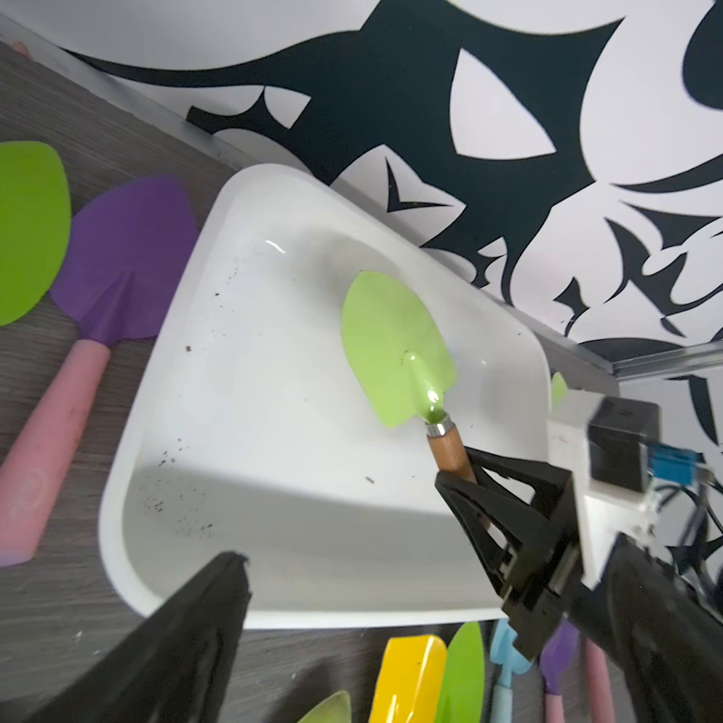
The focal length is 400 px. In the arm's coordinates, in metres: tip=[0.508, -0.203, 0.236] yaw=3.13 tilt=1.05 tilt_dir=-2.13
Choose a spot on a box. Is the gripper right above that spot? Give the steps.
Box: at (155, 375)
Where the gripper would land: (183, 538)
Gap right in the image: about -0.041 m
Gap up in the image: about 0.071 m
Image right, in the arm's axes = (cos(yaw), sin(yaw)) = (cos(3.13), sin(3.13)) = (-1.000, 0.012)
Image up, in the arm's axes = (-sin(yaw), cos(yaw)) = (-0.012, -1.000)
Move = gap right * image right + gap up * image up = -0.041 * (-1.000, 0.012) + 0.071 * (-0.012, -1.000) = (0.040, -0.071) m
New position = tip + move = (0.508, -0.203) + (0.040, -0.071) = (0.548, -0.274) m
Length of the move = sqrt(0.040^2 + (-0.071)^2) = 0.081 m
Lined up (within 0.02 m)? 0.081 >= 0.02, so no
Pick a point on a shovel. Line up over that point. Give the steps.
Shovel: at (396, 356)
Where the gripper would land: (183, 538)
Gap right in the image: about 0.075 m
Gap up in the image: about 0.097 m
Image right, in the arm's axes = (cos(yaw), sin(yaw)) = (cos(3.13), sin(3.13)) = (-1.000, 0.012)
Image up, in the arm's axes = (-sin(yaw), cos(yaw)) = (-0.012, -1.000)
Move = gap right * image right + gap up * image up = 0.075 * (-1.000, 0.012) + 0.097 * (-0.012, -1.000) = (-0.076, -0.096) m
New position = tip + move = (0.508, -0.203) + (-0.076, -0.096) = (0.432, -0.299) m
Length of the move = sqrt((-0.076)^2 + (-0.096)^2) = 0.122 m
Lined up already (within 0.02 m)? 0.122 >= 0.02, so no
